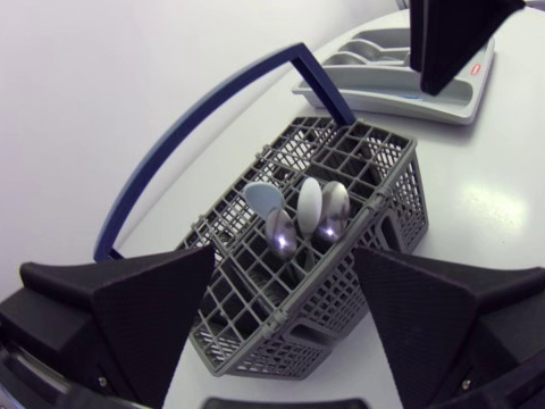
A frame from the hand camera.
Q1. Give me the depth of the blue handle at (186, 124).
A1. It's about 14.1 cm away.

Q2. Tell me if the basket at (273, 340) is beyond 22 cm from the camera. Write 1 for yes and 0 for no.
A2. 0

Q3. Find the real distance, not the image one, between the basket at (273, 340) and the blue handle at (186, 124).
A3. Around 14.8 cm, point to point.

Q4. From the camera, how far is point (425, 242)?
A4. I'd estimate 22.7 cm.

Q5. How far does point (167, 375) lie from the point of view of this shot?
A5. The depth is 6.7 cm.

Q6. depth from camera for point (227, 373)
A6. 14.3 cm.

